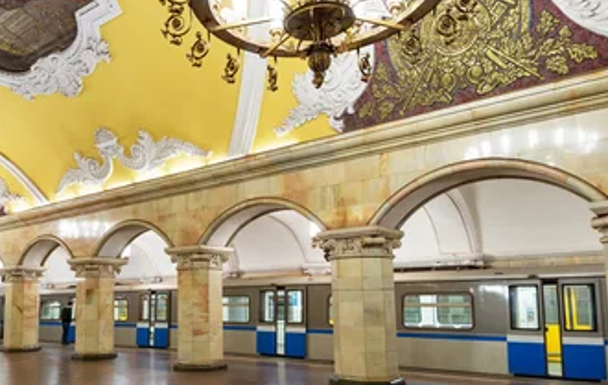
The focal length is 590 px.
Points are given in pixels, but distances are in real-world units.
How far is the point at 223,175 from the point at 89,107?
3.02 m

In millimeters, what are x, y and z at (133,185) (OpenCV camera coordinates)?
(-3357, -144, 11220)

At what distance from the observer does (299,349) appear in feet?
40.9

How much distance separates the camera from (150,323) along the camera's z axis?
608 inches

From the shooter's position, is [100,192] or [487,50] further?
[100,192]

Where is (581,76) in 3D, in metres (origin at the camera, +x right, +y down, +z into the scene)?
(2.99, -1.27, 7.00)

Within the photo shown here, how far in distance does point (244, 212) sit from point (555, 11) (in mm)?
5323

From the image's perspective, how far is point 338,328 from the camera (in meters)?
8.45

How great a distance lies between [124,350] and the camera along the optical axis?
14529 mm

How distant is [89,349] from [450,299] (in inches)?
285

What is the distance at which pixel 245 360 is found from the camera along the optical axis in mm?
12082

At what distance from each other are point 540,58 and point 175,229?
6.44 m

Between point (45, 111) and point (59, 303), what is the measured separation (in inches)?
334

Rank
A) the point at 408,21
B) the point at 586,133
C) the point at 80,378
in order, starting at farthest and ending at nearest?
1. the point at 80,378
2. the point at 586,133
3. the point at 408,21

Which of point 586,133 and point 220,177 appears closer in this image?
point 586,133

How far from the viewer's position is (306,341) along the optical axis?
1238 cm

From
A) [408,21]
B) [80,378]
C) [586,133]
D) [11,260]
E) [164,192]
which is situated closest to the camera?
[408,21]

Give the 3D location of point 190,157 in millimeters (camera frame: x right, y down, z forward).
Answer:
(-2067, -632, 10485)

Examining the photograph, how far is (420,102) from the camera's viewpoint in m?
8.07

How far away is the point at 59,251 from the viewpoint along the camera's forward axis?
19238 millimetres

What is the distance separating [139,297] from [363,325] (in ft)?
30.9

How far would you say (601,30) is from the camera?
22.6 ft

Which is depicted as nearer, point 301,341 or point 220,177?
point 220,177
